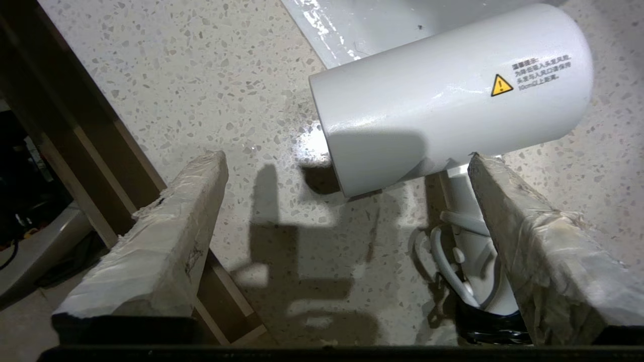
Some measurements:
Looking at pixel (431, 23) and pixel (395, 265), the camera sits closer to pixel (395, 265).
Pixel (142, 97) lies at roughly two hundred three millimetres from the camera.
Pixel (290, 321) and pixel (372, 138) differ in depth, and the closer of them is pixel (372, 138).
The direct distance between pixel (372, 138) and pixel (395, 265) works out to ninety-nine millimetres.
